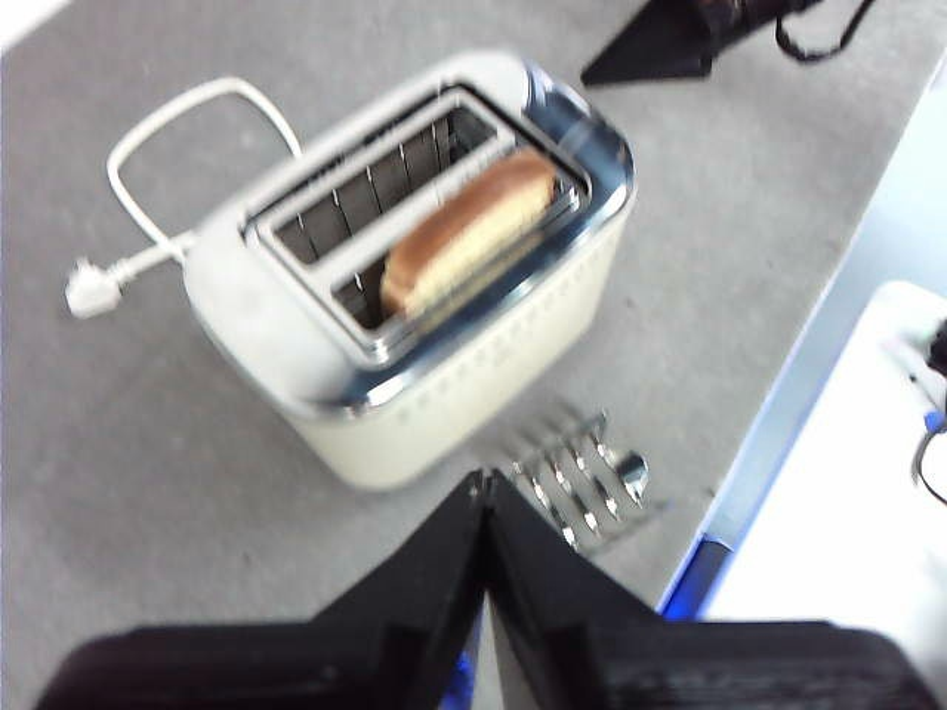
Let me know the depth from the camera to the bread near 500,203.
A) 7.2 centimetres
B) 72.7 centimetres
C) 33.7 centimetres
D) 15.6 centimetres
C) 33.7 centimetres
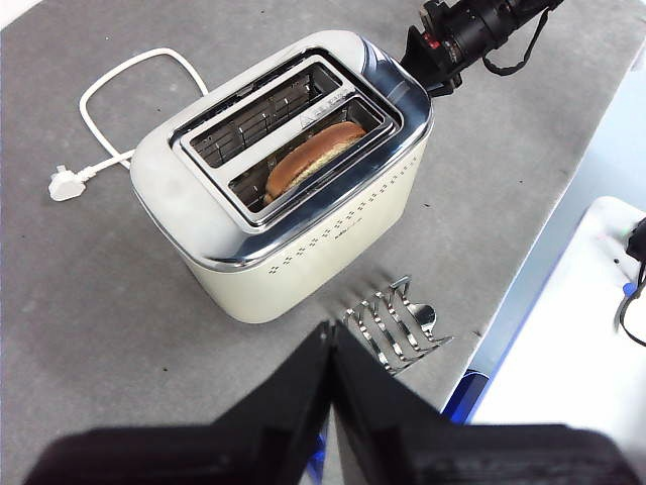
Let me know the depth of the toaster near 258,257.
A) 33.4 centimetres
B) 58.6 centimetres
A) 33.4 centimetres
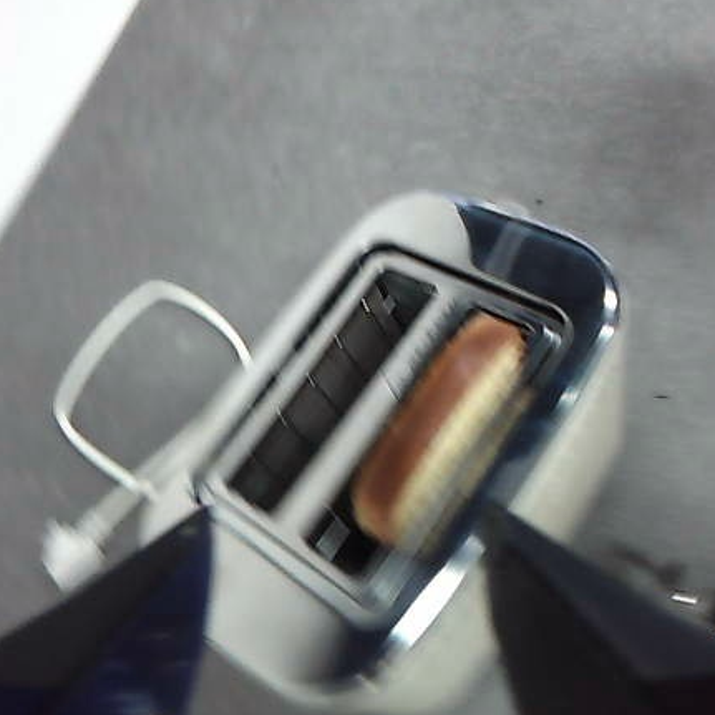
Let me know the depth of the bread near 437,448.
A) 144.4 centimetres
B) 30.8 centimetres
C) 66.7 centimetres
B) 30.8 centimetres
